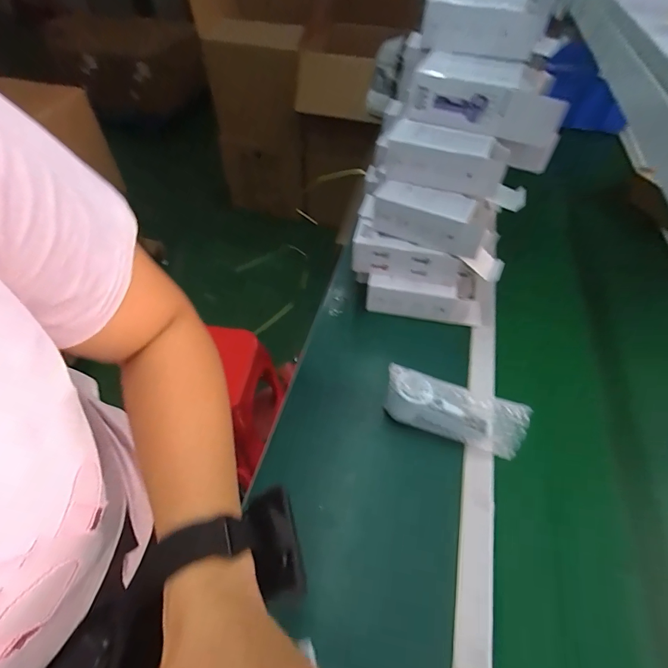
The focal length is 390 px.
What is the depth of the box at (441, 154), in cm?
66.7
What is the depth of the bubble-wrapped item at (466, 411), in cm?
59.1
